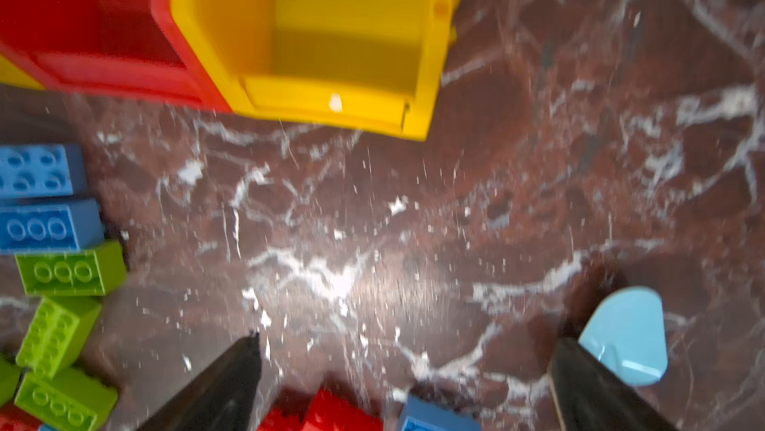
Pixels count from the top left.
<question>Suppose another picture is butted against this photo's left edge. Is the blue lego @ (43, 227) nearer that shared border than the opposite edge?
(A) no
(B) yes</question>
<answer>(B) yes</answer>
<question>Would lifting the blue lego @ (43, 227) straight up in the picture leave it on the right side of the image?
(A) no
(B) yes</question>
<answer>(A) no</answer>
